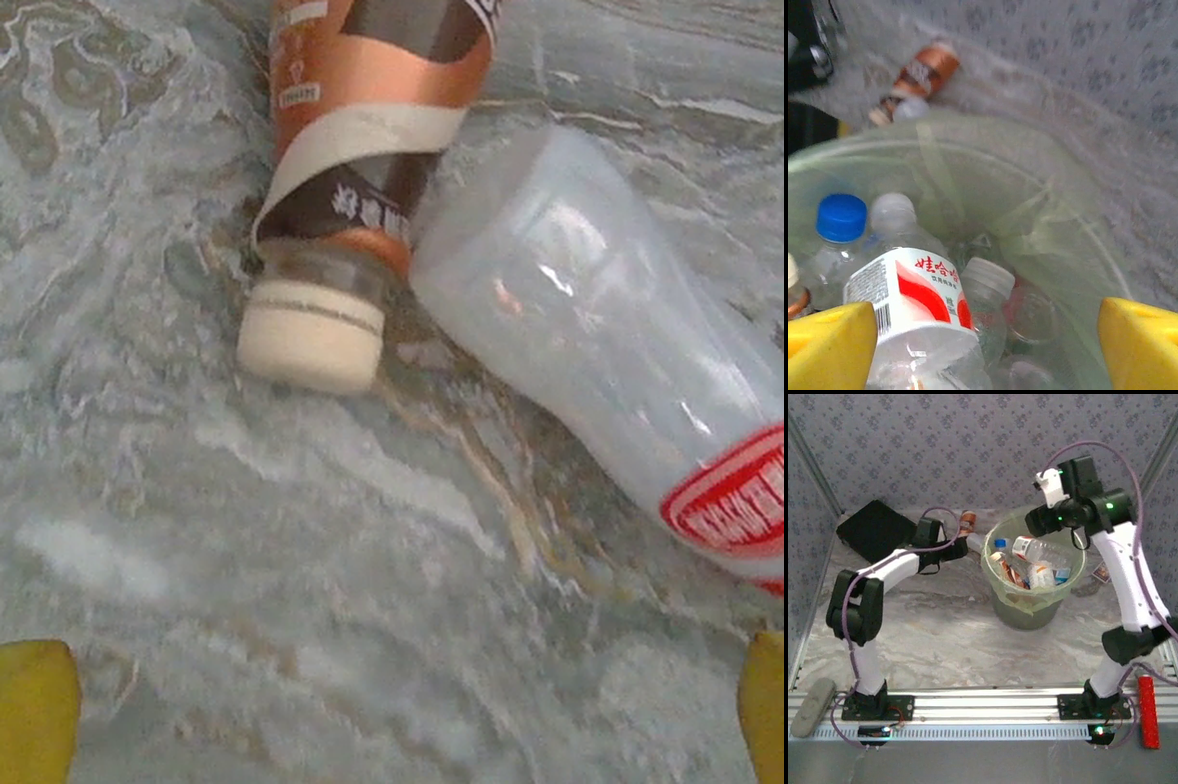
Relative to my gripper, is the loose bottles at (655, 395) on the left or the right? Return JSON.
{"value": "right"}
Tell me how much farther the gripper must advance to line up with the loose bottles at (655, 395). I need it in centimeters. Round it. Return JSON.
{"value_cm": 9}
